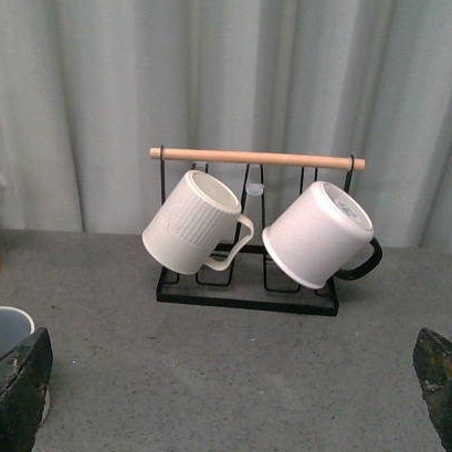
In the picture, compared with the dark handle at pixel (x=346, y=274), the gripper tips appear lower.
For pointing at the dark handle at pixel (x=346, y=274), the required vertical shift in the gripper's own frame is down.
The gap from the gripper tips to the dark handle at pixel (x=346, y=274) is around 44.8 cm.
